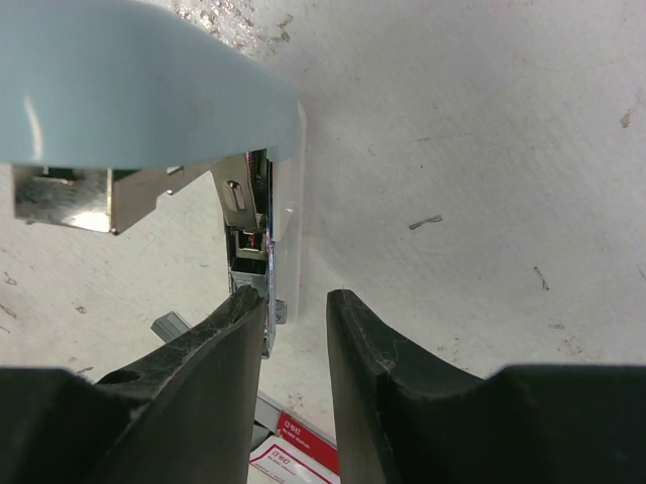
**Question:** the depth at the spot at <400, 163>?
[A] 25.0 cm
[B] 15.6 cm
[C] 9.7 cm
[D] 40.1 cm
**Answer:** B

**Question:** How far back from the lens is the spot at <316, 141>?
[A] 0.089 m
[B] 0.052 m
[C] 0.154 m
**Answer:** C

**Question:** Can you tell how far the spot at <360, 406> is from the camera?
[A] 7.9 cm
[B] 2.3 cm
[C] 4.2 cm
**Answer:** A

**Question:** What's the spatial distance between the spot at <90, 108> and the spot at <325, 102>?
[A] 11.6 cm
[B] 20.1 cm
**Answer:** A

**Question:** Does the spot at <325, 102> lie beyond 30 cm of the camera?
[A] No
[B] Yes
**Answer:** A

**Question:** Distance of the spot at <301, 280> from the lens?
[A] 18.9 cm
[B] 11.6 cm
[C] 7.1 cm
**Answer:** A

